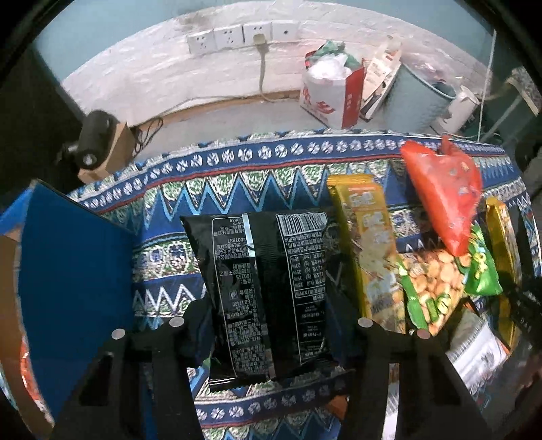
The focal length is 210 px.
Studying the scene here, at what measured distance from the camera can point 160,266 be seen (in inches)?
5.54

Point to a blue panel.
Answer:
(71,271)

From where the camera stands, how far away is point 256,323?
0.091 m

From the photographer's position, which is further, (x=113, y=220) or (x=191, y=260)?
(x=113, y=220)

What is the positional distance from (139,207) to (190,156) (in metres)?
0.067

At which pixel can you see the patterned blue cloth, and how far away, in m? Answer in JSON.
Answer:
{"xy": [237, 176], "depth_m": 0.165}

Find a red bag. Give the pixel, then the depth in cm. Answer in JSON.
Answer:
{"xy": [444, 190], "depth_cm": 11.4}

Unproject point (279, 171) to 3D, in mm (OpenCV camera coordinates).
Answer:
(9, -47, 169)

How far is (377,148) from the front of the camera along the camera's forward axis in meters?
0.171

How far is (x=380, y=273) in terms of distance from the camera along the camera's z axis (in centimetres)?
12.7

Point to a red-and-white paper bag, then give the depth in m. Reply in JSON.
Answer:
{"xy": [329, 98], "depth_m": 0.485}

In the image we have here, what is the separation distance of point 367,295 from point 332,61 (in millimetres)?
601

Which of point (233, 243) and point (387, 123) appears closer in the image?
point (233, 243)

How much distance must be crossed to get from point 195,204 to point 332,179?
0.354 ft

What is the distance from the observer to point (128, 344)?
0.057 meters

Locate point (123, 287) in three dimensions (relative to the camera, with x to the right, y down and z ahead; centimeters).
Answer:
(-12.0, 4.9, 13.5)

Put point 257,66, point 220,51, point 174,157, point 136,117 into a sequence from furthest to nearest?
point 136,117 > point 257,66 > point 220,51 > point 174,157

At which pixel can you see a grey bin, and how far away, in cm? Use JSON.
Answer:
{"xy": [417, 95], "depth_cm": 44.6}

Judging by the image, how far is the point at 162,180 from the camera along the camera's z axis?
15.9cm

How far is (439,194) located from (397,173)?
0.207 ft

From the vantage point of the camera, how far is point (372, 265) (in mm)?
128

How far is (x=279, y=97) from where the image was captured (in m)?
0.686
